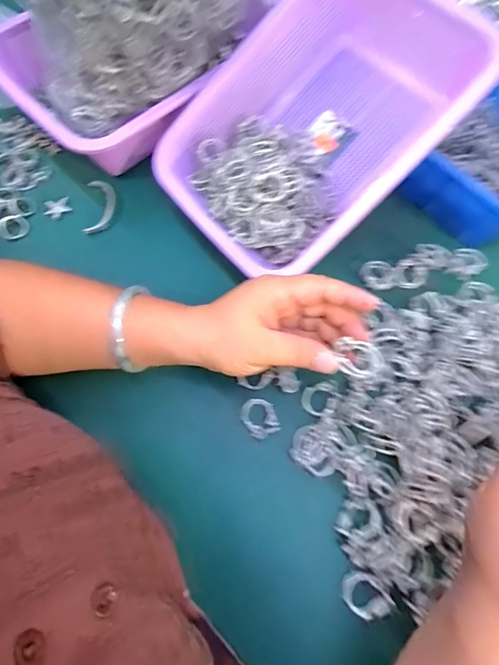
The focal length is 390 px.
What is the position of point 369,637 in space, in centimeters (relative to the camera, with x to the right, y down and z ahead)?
(7.8, 19.7, 29.5)

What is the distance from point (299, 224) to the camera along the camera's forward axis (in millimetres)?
341

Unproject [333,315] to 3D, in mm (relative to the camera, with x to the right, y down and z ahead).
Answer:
(60, -14, 285)

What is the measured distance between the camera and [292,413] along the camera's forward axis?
0.342 m

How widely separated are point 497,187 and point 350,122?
0.509 ft

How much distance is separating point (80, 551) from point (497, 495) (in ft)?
0.689

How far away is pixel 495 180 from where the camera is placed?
0.378 m

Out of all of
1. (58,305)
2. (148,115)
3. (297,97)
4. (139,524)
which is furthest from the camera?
(297,97)

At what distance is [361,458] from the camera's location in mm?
320

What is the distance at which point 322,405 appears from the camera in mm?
342

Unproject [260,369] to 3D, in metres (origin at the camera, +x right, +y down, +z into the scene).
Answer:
(0.007, 0.023, 0.279)

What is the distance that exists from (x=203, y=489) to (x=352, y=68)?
41.2 centimetres

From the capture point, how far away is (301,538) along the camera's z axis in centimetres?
31.9

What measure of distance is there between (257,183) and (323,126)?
0.120m

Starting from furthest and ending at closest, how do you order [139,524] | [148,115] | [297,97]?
[297,97] → [148,115] → [139,524]

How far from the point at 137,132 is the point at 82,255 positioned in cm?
14.1

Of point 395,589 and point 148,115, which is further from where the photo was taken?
point 148,115

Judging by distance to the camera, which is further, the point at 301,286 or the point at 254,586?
the point at 254,586

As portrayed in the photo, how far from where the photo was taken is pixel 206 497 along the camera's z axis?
1.090ft

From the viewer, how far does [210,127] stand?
1.187 ft

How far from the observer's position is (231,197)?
12.65 inches

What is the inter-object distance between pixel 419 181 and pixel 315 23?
0.184m

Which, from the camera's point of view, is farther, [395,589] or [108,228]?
[108,228]
